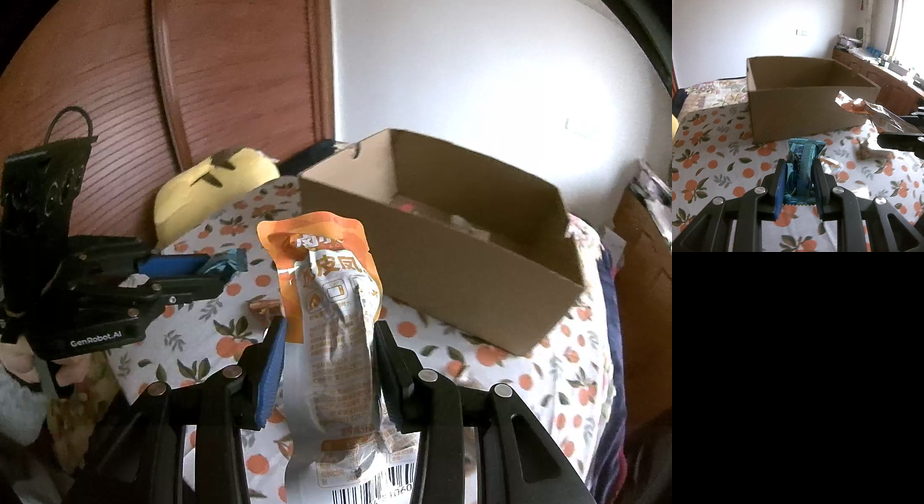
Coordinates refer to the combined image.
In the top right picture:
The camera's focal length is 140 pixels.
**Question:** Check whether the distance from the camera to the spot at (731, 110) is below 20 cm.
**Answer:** nope

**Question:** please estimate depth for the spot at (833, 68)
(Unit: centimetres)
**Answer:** 46.4 cm

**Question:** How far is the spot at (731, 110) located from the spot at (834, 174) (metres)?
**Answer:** 0.312 m

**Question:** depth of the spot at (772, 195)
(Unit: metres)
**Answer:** 0.073 m

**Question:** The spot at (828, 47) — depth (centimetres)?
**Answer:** 198.1 cm

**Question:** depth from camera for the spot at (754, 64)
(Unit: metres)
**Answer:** 0.379 m

